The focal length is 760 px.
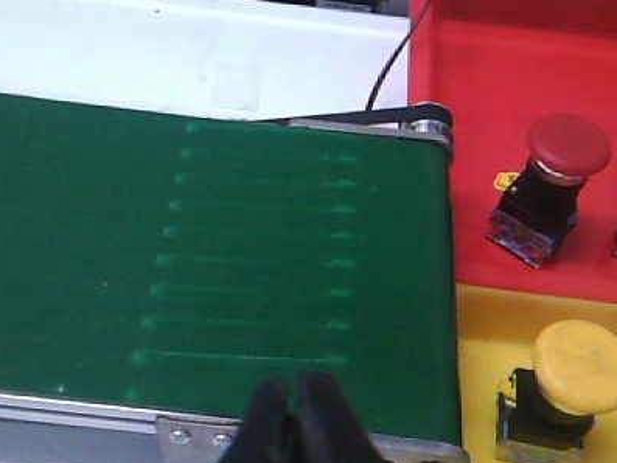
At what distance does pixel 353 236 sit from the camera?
1.073 ft

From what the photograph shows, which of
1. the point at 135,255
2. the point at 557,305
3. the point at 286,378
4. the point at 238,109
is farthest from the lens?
the point at 238,109

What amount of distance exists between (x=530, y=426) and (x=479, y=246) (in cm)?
11.9

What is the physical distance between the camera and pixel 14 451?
328 millimetres

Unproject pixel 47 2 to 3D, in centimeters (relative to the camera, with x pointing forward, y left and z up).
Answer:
(51.0, 17.5, 15.3)

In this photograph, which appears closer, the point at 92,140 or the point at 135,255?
the point at 135,255

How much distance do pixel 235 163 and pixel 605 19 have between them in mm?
310

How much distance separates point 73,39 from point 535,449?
365 mm

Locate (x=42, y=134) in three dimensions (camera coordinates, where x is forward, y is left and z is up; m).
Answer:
(0.347, 0.121, 0.044)

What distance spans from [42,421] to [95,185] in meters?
0.10

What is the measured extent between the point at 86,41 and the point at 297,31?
138 mm

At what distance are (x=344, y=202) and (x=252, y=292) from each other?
62 millimetres

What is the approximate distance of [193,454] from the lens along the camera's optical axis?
294 mm

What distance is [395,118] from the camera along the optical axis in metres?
0.38

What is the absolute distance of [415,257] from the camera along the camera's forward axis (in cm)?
32.4

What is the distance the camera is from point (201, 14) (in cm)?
51.5

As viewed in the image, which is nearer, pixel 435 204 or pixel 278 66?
pixel 435 204

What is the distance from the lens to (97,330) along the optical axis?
291 millimetres

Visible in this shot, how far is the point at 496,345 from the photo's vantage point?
379 millimetres

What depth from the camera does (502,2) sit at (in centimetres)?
51.6

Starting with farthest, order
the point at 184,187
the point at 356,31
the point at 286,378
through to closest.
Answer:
the point at 356,31 → the point at 184,187 → the point at 286,378

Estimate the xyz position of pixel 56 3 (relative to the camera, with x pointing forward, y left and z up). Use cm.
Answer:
(51.0, 16.8, 15.2)

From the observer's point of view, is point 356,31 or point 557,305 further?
point 356,31
